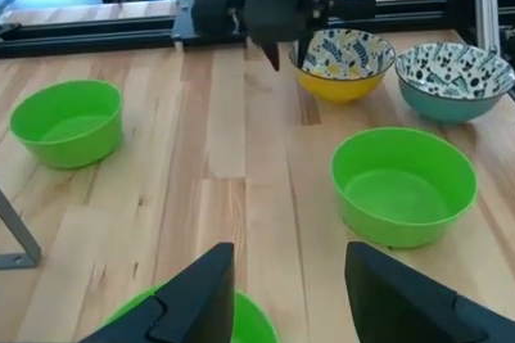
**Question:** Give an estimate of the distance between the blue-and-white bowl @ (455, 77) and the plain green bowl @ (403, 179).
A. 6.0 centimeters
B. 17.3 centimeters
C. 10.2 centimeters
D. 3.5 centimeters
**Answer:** B

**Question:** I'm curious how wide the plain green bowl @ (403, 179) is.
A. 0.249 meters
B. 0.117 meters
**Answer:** B

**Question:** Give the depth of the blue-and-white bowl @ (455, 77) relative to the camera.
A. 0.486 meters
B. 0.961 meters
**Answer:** A

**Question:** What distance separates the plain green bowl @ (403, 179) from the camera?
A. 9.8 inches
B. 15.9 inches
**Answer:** B

